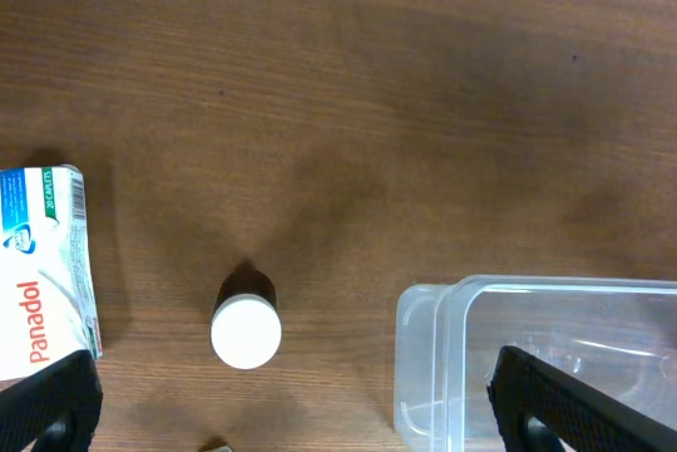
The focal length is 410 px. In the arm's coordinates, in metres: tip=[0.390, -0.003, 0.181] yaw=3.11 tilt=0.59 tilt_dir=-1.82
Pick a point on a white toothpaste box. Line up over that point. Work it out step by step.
White toothpaste box: pixel (31, 196)
Spot straight below the gripper: (270, 328)
Gap right in the image ≈ -0.135 m
Gap up in the image ≈ 0.066 m
Image right, in the arm's axes = (cos(yaw), sin(yaw)) = (cos(3.11), sin(3.11)) = (-1.000, 0.032)
Image up, in the arm's axes = (-sin(yaw), cos(yaw)) = (-0.032, -1.000)
Move = gap right × image right + gap up × image up = -0.135 × (-1.000, 0.032) + 0.066 × (-0.032, -1.000) = (0.133, -0.070) m
New position = tip + move = (0.390, -0.003) + (0.133, -0.070) = (0.523, -0.073) m
Distance to move = √(0.133² + (-0.070)²) = 0.150 m
Lined up already (within 0.02 m)? 0.150 ≥ 0.02, so no
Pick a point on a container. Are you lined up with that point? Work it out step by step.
Container: pixel (608, 328)
Spot straight below the gripper: (270, 328)
Gap right in the image ≈ 0.282 m
Gap up in the image ≈ -0.018 m
Image right, in the arm's axes = (cos(yaw), sin(yaw)) = (cos(3.11), sin(3.11)) = (-1.000, 0.032)
Image up, in the arm's axes = (-sin(yaw), cos(yaw)) = (-0.032, -1.000)
Move = gap right × image right + gap up × image up = 0.282 × (-1.000, 0.032) + (-0.018) × (-0.032, -1.000) = (-0.281, 0.027) m
New position = tip + move = (0.390, -0.003) + (-0.281, 0.027) = (0.109, 0.024) m
Distance to move = √((-0.281)² + 0.027²) = 0.282 m
Lined up (within 0.02 m)? 0.282 ≥ 0.02, so no
